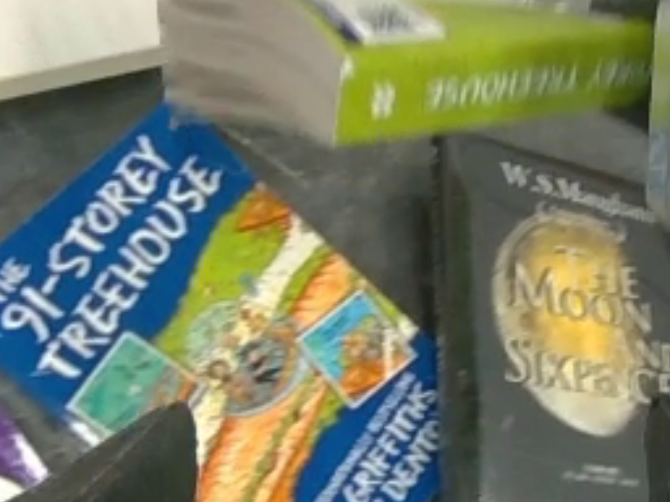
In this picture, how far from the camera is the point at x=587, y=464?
About 17.3 in
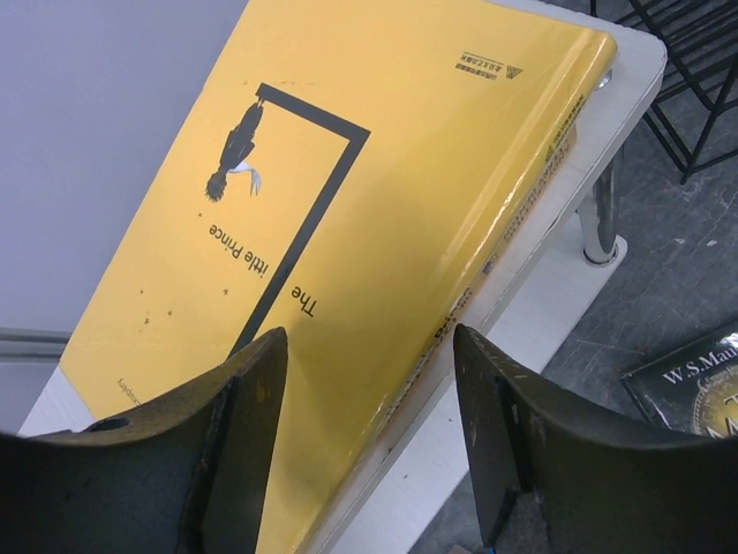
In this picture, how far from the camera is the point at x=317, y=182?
About 6.3 in
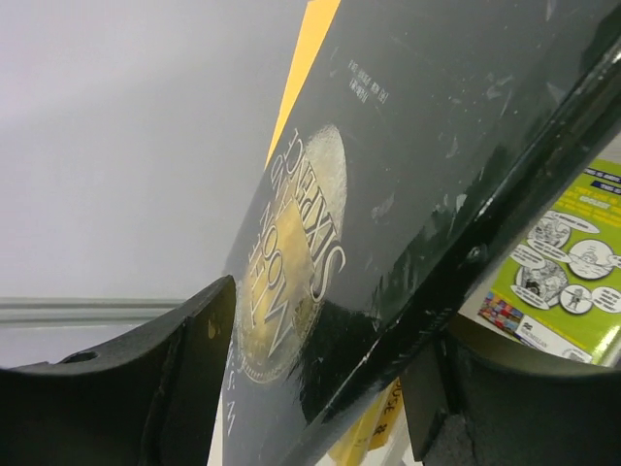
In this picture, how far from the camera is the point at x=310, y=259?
About 5.1 in
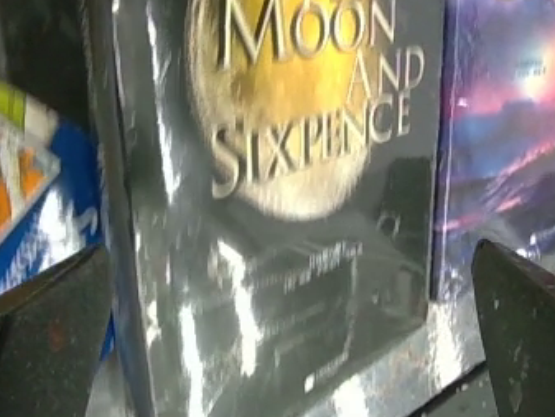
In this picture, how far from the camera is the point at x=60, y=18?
About 7.3 in
